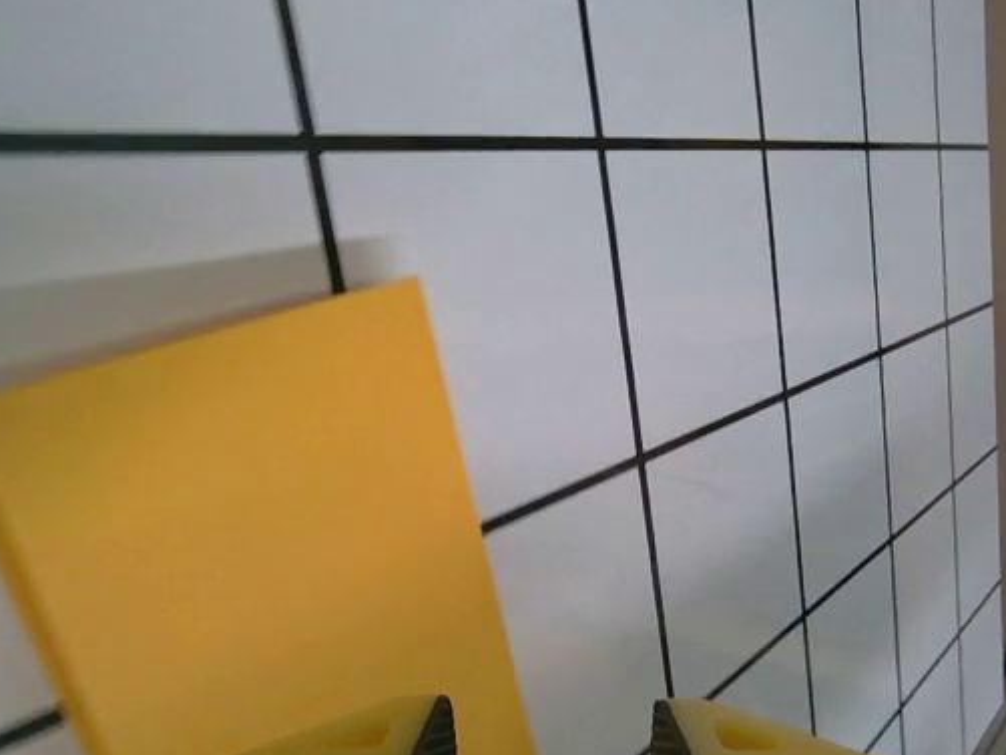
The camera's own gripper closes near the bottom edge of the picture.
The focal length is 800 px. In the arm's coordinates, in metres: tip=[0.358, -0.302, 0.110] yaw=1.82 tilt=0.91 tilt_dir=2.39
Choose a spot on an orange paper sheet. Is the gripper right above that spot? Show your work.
Orange paper sheet: pixel (227, 515)
Going straight down, the gripper lands at: (218, 611)
Gap right in the picture ~ 0.002 m
Gap up in the picture ~ 0.019 m
Picture right, in the arm's axes = (cos(yaw), sin(yaw)) = (cos(1.82), sin(1.82)) = (-0.247, 0.969)
Picture up, in the arm's axes = (-sin(yaw), cos(yaw)) = (-0.969, -0.247)
Move = gap right * picture right + gap up * picture up = 0.002 * (-0.247, 0.969) + 0.019 * (-0.969, -0.247) = (-0.019, -0.003) m
New position = tip + move = (0.358, -0.302) + (-0.019, -0.003) = (0.339, -0.305) m
Length of the move = sqrt((-0.019)**2 + (-0.003)**2) = 0.019 m
Lined up (within 0.02 m)? 0.019 < 0.02, so yes
